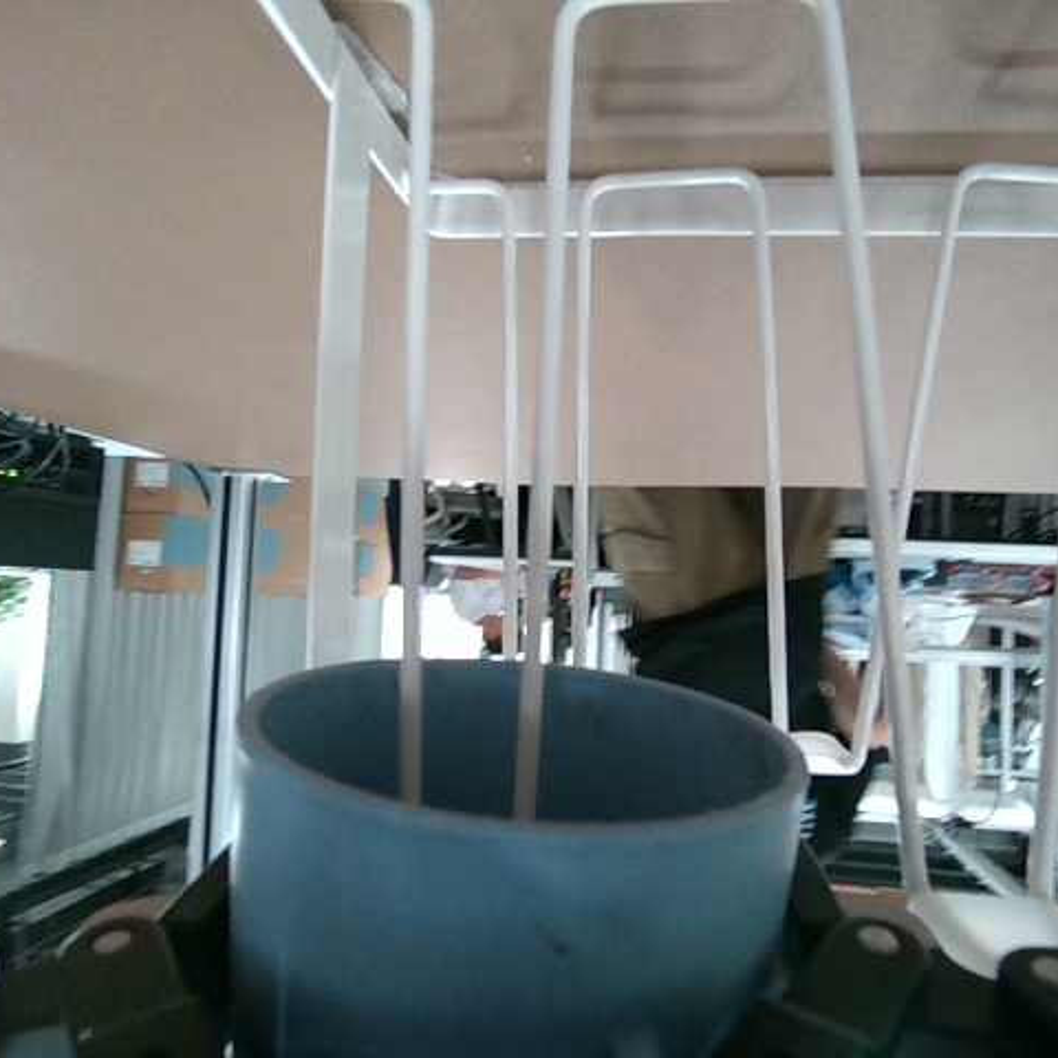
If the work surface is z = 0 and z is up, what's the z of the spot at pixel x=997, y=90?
0.0 cm
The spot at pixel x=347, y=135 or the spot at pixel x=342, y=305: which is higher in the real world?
the spot at pixel x=342, y=305
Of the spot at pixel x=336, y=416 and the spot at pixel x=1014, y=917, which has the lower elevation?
the spot at pixel x=336, y=416
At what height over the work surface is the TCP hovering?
16.8 cm
